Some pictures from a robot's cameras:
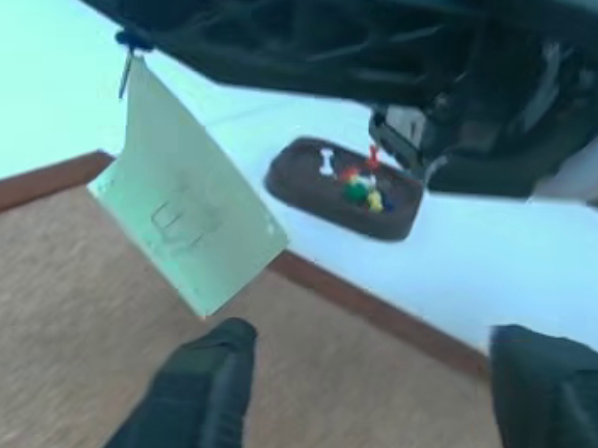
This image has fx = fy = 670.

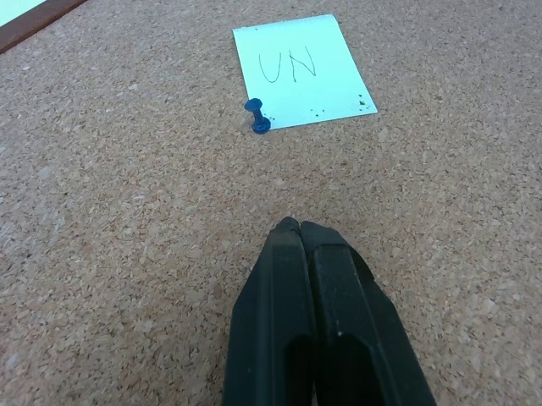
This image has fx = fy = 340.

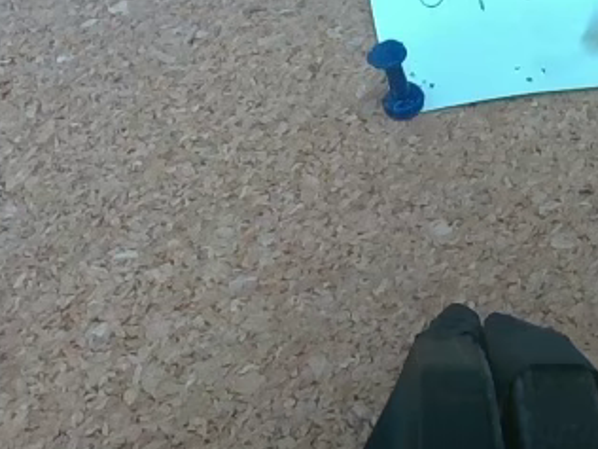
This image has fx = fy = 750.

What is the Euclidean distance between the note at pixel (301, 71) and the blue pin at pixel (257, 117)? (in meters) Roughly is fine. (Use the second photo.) 0.04 m or so.
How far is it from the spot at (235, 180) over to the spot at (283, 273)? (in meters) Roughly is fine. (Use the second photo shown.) roughly 0.06 m
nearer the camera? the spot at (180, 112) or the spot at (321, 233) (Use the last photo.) The closer one is the spot at (321, 233).
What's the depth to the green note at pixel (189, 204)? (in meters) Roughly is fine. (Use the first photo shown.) Roughly 0.18 m.
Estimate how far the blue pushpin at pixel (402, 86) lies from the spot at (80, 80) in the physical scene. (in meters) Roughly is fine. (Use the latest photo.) It comes to 0.06 m.
